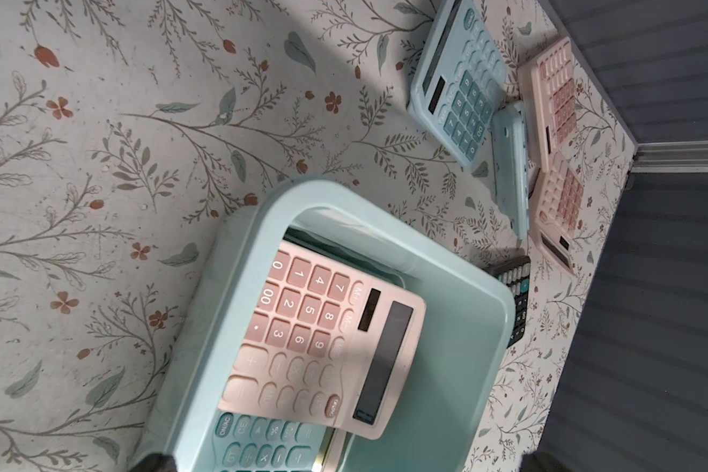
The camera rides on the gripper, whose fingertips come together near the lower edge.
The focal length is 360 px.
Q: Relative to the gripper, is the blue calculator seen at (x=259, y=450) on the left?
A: yes
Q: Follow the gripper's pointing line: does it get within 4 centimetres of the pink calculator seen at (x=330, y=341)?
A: no
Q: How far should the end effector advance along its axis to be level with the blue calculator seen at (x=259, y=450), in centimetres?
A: 13.1 centimetres
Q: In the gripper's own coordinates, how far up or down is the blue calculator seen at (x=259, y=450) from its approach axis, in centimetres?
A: down by 16.3 centimetres
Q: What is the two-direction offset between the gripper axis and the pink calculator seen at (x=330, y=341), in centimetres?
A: left by 0.9 centimetres, down by 8.5 centimetres
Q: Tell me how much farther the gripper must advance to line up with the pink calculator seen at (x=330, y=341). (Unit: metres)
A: 0.160 metres
